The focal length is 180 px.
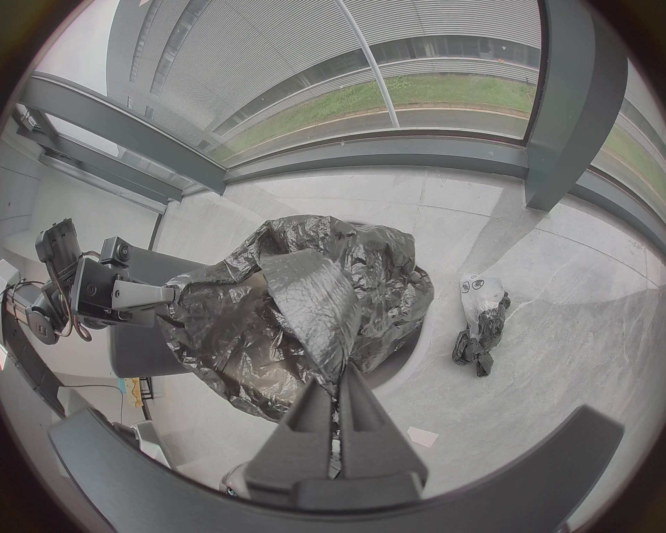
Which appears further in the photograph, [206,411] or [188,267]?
[206,411]

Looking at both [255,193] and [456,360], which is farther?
[255,193]

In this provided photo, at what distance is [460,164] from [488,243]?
209mm

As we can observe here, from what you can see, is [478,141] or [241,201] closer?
[478,141]

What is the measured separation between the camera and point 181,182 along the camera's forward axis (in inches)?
56.72

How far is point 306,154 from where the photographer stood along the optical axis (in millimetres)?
578

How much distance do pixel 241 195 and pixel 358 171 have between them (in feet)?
2.177

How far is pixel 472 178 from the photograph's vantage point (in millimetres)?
350

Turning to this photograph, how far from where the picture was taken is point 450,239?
0.361 metres

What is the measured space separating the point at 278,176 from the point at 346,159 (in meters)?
0.347

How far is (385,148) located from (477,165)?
24.6 cm

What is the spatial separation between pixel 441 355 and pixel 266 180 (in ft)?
2.978

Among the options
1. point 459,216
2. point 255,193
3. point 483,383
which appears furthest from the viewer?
point 255,193

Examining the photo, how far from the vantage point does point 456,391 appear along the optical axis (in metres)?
0.285

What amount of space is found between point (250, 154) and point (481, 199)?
3.062ft

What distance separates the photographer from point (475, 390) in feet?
0.872

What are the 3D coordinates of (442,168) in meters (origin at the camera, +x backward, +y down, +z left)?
(-0.391, -0.261, -0.288)

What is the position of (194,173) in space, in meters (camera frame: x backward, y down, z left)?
(-0.785, -0.530, 0.779)

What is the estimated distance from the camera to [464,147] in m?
0.320

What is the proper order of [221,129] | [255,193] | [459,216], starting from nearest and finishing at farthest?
[459,216], [221,129], [255,193]

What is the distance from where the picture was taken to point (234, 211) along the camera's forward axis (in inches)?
33.45

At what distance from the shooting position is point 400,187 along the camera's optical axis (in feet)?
1.452

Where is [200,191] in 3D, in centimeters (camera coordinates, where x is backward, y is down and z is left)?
(-131.5, -68.7, 119.2)
